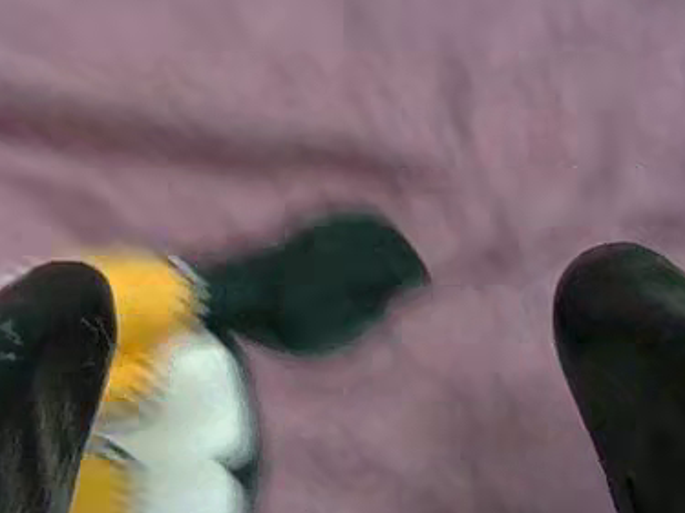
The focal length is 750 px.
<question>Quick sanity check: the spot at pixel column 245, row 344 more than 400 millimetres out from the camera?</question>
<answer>no</answer>
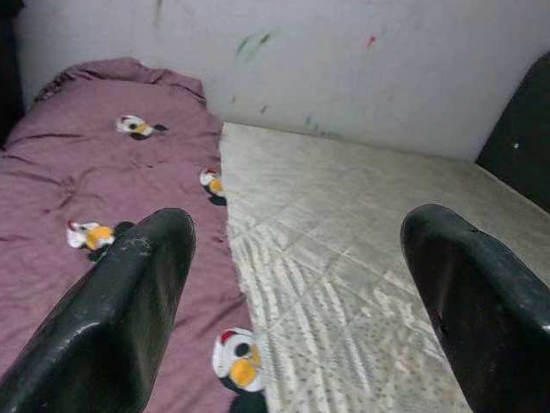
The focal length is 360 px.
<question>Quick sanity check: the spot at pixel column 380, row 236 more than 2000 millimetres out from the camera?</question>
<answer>no</answer>
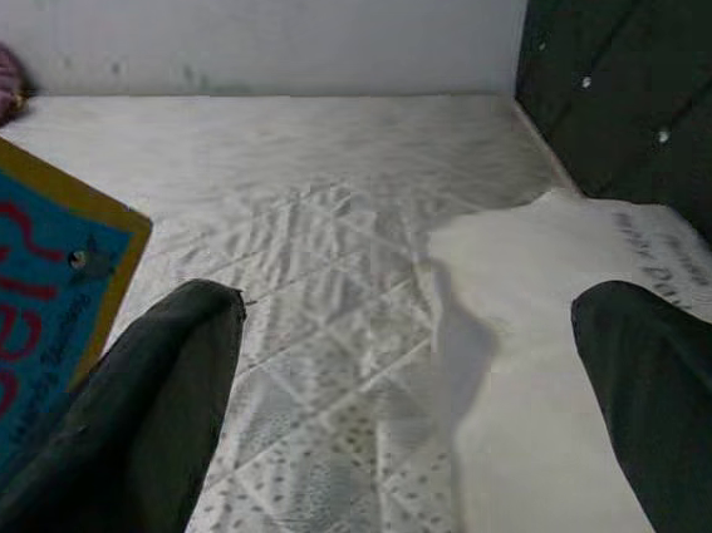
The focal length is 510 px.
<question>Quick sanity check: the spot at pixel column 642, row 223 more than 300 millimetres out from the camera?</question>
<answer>yes</answer>
